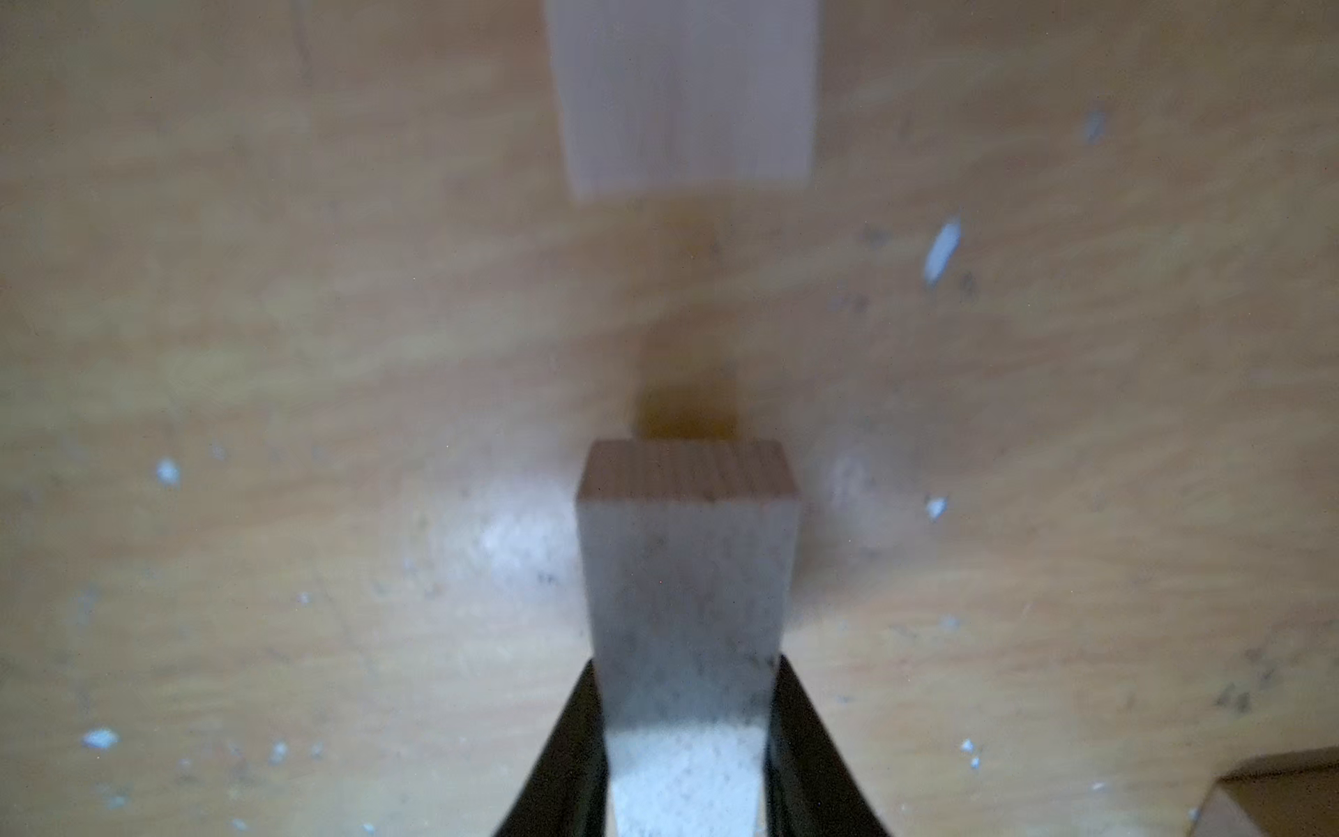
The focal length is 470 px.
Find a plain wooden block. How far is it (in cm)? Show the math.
Position in the image: (690, 748)
Edge pixels: (593, 638), (780, 638)
Span in pixels = 780 - 593 = 187 px
Physical span ≈ 2.9 cm
Distance from the camera = focal length · physical span / span in pixels = 470 · 2.9 / 187 = 7.3 cm
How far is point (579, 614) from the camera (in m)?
0.10
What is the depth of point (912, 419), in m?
0.08
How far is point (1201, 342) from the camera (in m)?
0.08
